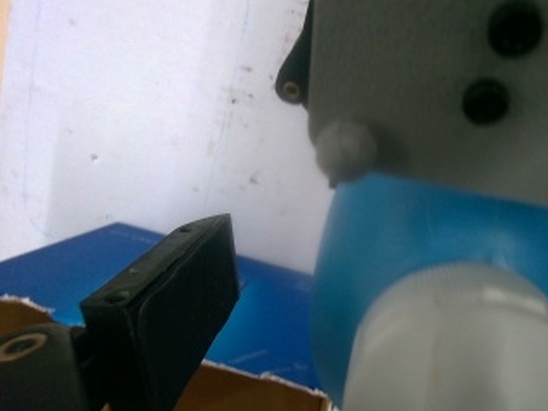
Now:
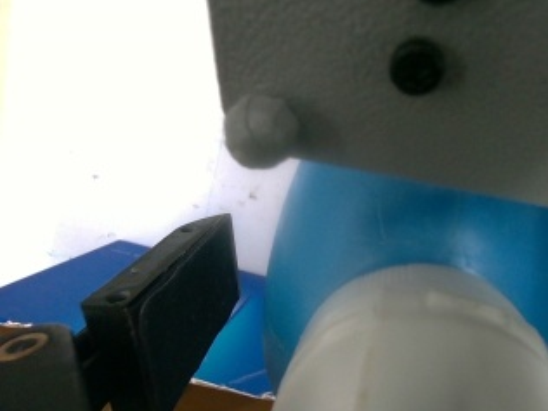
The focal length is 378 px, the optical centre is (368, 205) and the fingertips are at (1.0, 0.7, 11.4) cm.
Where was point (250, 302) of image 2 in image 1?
[249, 286]
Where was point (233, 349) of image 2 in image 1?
[233, 331]
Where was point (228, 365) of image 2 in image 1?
[228, 345]
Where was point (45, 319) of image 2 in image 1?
[42, 297]
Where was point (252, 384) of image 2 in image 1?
[252, 363]
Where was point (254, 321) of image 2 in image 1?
[255, 305]
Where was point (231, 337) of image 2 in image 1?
[231, 319]
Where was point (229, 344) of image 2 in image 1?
[230, 325]
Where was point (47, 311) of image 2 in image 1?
[43, 286]
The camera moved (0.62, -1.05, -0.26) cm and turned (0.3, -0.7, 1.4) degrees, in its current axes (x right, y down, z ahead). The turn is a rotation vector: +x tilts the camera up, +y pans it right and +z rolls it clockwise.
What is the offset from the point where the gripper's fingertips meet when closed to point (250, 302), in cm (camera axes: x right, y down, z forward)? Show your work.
In image 1: (249, 286)
Lens distortion: small
Without the rotation = (249, 286) rotated by (-0.3, 0.7, -1.4) degrees = (256, 291)
Shift in y = 291 - 302 = -11 px
Pixels from centre = 291 - 205 = 86 px
Depth = (focal length * move down - pixels from centre * move ahead) / shift = (378 * (-1.05) - 86 * (-0.26)) / (-11) = (-396.9 - (-22.36)) / (-11) = -374.54 / (-11) = 34.0 cm
Right of the camera = (x - centre x) * depth / focal length = (250 - 368) * 34.0 / 378 = -10.6 cm
Down from the camera = (y - centre y) * depth / focal length = (302 - 205) * 34.0 / 378 = 8.7 cm
Offset = (right, down, depth) - fingertips = (-10.6, 8.7, 34.0) - (1.0, 0.7, 11.4) = (-11.6, 8.0, 22.6) cm
Between the fingers? no
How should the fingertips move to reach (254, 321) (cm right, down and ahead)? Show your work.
In image 1: (255, 305)
Lens distortion: small
Without the rotation = (255, 305) rotated by (-0.3, 0.7, -1.4) degrees = (262, 309)
Shift in y = 309 - 321 = -12 px
Pixels from centre = 309 - 205 = 104 px
Depth = (focal length * move down - pixels from centre * move ahead) / shift = (378 * (-1.05) - 104 * (-0.26)) / (-12) = (-396.9 - (-27.04)) / (-12) = -369.86 / (-12) = 30.8 cm
Right of the camera ≈ -9.4 cm
Down from the camera ≈ 9.6 cm
Offset = (right, down, depth) - fingertips = (-9.4, 9.6, 30.8) - (1.0, 0.7, 11.4) = (-10.4, 8.9, 19.4) cm
Between the fingers? no
